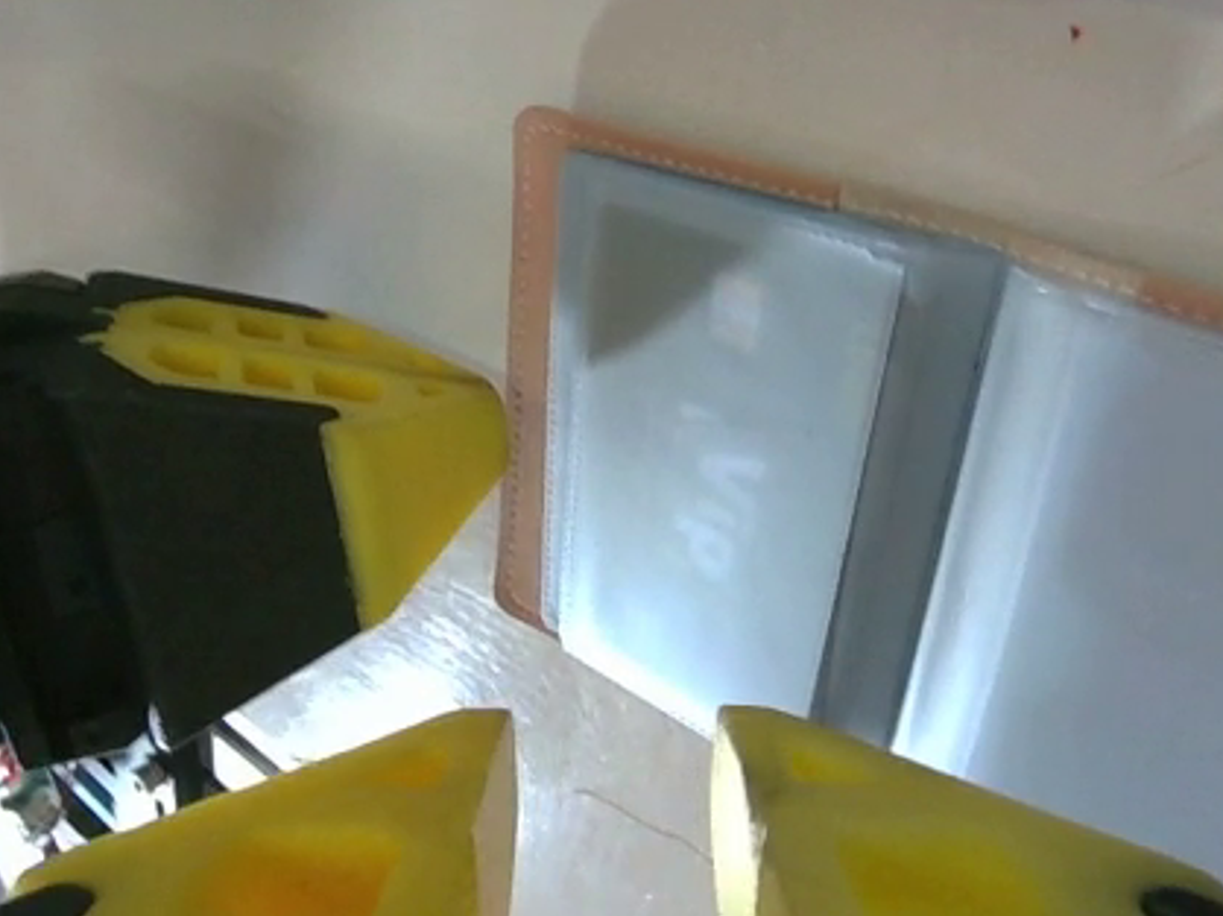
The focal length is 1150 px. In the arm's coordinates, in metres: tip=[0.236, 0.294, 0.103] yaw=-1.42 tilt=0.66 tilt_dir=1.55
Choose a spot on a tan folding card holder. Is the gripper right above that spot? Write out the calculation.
Tan folding card holder: at (1163, 557)
Spot straight below the gripper: (984, 439)
Gap right in the image ~ 0.024 m
Gap up in the image ~ -0.011 m
Image right, in the arm's axes = (cos(yaw), sin(yaw)) = (cos(-1.42), sin(-1.42)) = (0.150, -0.989)
Image up, in the arm's axes = (-sin(yaw), cos(yaw)) = (0.989, 0.150)
Move = gap right * image right + gap up * image up = 0.024 * (0.150, -0.989) + (-0.011) * (0.989, 0.150) = (-0.007, -0.025) m
Goal = tip + move = (0.236, 0.294) + (-0.007, -0.025) = (0.229, 0.269) m
Distance to move = sqrt((-0.007)**2 + (-0.025)**2) = 0.026 m
Lined up (within 0.02 m)? 0.026 >= 0.02, so no
